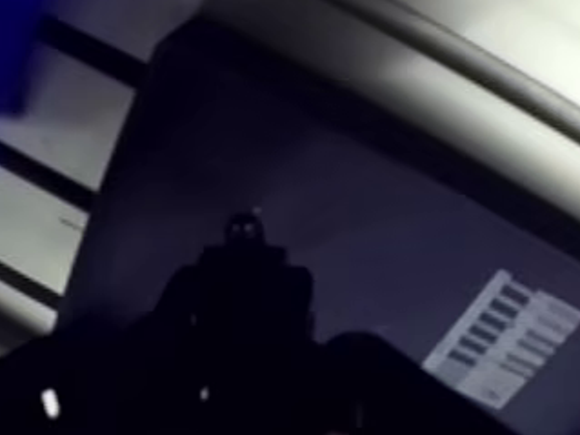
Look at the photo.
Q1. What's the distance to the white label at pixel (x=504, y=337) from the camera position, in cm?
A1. about 22.1 centimeters

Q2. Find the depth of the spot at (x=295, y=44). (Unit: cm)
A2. about 19.3 centimeters

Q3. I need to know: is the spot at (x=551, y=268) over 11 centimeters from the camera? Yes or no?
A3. yes

